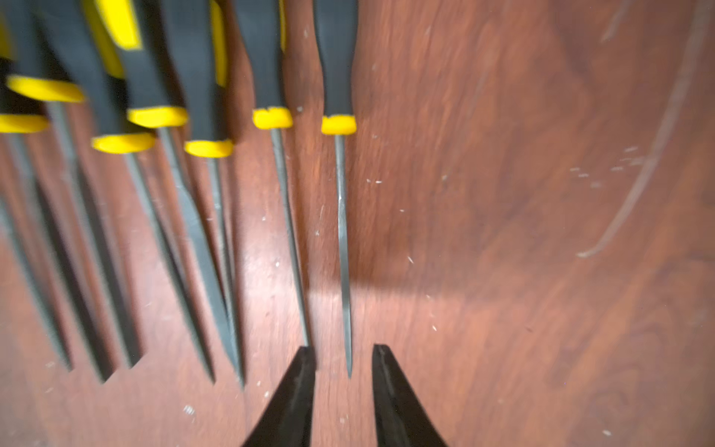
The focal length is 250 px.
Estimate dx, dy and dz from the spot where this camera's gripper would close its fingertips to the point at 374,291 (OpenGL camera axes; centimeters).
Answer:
(1.3, 2.0, -2.1)

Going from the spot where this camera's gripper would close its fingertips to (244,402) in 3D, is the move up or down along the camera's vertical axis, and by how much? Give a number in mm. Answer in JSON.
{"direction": "down", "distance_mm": 42}

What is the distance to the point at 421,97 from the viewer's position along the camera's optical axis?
0.09 meters

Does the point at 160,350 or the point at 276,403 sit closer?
the point at 276,403

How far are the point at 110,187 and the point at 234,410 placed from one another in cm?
12.1

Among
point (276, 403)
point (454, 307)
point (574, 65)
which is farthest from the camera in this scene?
point (454, 307)

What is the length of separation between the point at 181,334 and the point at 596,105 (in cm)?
20.1

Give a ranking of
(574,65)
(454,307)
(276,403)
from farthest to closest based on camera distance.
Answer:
1. (454,307)
2. (574,65)
3. (276,403)

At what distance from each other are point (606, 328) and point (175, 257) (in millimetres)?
208

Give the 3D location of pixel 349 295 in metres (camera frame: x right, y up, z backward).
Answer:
(0.002, -0.032, -0.116)

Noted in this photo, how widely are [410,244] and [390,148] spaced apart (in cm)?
4.0

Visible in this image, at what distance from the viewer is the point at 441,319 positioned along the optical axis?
4.79 inches

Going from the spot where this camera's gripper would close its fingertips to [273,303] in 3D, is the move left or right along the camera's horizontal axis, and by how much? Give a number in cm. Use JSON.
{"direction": "left", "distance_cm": 3.5}

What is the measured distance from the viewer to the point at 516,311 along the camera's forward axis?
12.1cm

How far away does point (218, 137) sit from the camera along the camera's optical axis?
85 mm

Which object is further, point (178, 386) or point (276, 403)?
point (178, 386)

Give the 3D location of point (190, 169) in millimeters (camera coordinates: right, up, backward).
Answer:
(-62, 19, -99)

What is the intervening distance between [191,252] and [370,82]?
0.10 metres

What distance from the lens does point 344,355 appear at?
12.8 centimetres

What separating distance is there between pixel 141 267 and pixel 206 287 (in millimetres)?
30

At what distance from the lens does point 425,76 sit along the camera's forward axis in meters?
0.09

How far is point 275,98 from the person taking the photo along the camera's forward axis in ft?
0.27

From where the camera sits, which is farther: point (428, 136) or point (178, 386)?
point (178, 386)

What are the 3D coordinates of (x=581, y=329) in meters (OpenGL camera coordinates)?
(0.117, -0.051, -0.125)

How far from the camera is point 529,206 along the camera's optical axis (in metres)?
0.11

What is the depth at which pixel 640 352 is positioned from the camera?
12.9 centimetres

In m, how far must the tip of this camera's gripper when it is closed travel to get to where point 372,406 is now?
0.06
